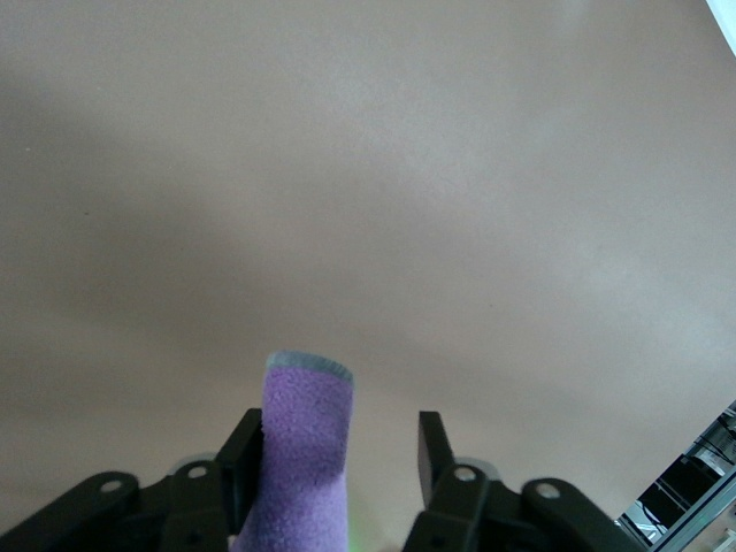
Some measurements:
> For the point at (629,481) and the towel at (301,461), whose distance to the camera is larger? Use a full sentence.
Of the point at (629,481) and the towel at (301,461), the camera is farther from the point at (629,481).
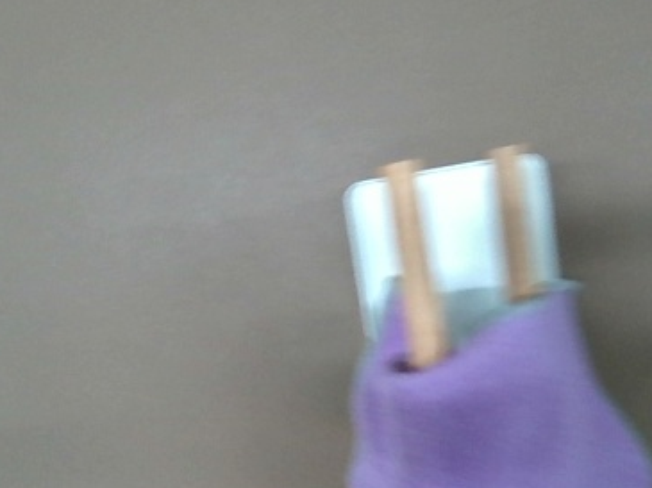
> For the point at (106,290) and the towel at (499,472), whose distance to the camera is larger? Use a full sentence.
Of the point at (106,290) and the towel at (499,472), the camera is farther from the point at (106,290).
